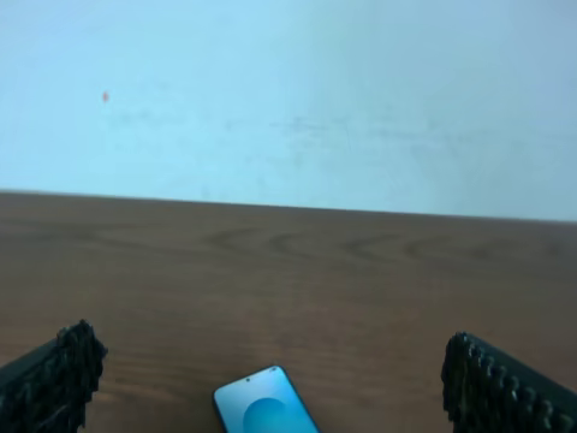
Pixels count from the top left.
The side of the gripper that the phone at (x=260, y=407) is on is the left.
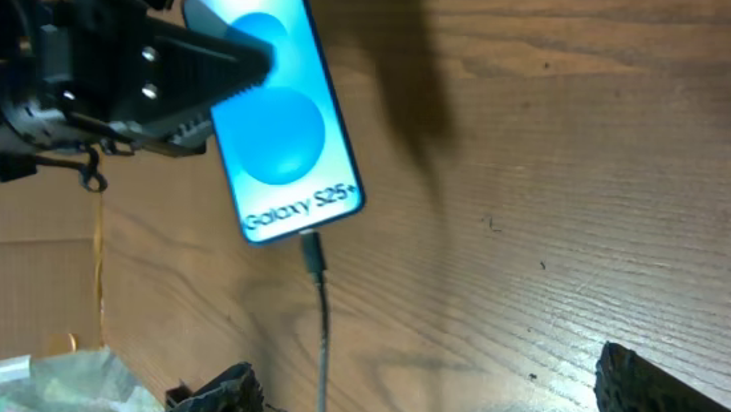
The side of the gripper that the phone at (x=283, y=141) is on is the left.
